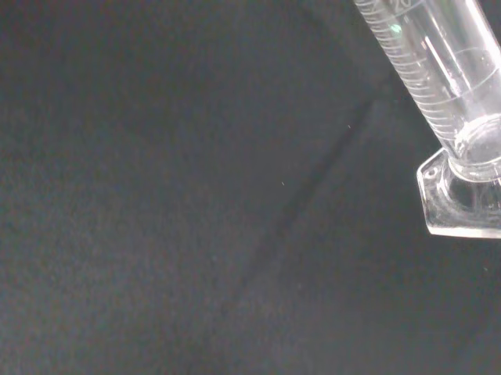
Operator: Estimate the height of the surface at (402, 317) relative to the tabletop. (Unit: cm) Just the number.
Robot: 0.0
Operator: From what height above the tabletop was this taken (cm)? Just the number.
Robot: 27.4
